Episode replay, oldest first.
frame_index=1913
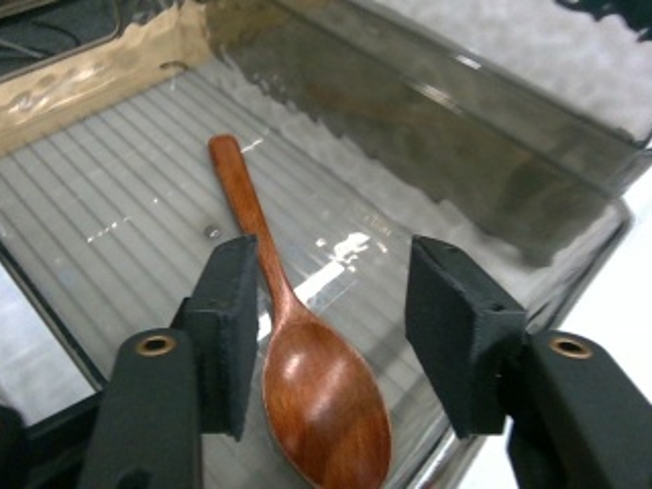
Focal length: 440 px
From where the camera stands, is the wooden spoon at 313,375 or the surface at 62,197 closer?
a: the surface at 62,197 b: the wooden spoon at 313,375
b
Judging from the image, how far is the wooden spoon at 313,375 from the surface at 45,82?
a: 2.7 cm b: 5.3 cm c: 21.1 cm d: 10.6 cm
c
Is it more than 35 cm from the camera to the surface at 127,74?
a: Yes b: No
b
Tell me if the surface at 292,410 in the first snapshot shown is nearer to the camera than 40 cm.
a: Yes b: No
a
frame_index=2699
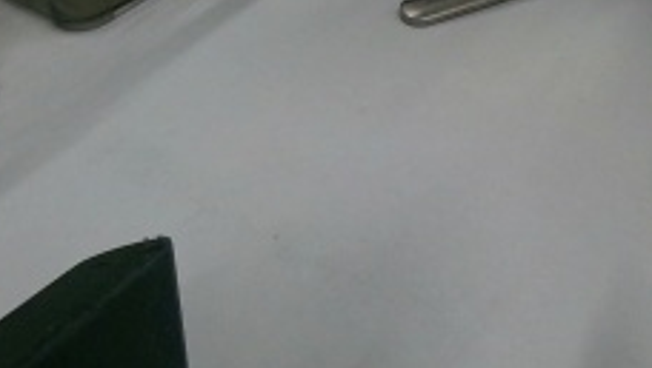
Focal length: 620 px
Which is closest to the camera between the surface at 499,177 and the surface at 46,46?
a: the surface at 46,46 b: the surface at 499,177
b
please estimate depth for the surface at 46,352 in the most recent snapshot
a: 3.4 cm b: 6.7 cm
b
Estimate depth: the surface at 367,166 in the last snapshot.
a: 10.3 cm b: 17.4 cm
b
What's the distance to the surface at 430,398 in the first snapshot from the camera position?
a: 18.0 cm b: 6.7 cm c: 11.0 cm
a
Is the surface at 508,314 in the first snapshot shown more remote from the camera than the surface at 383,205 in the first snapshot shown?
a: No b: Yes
a
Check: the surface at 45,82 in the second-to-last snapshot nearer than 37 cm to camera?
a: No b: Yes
b
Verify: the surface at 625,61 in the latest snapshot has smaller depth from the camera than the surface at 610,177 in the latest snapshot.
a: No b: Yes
a
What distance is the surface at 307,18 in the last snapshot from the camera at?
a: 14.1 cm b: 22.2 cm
b
